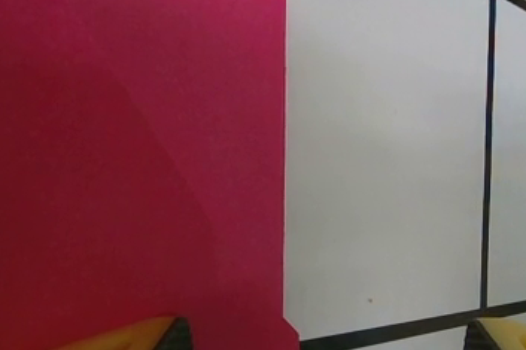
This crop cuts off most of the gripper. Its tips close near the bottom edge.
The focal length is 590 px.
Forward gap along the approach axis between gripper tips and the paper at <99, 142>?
1.1 cm
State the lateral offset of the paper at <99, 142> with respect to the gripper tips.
left by 3.5 cm
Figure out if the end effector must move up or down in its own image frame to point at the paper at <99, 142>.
up
